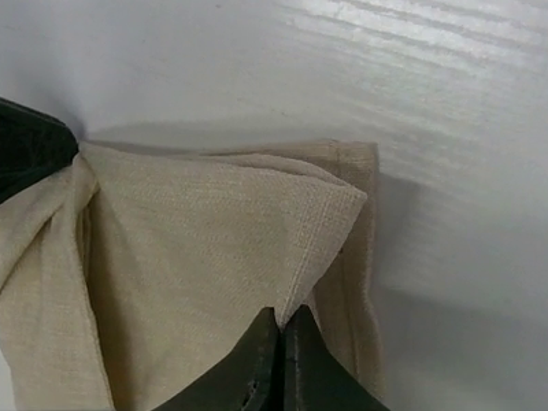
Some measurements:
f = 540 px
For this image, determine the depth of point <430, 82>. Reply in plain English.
It's about 5.3 inches away.
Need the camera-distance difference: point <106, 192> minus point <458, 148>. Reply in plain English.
Something like 2.3 inches.
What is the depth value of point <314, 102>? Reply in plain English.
I'd estimate 6.0 inches.
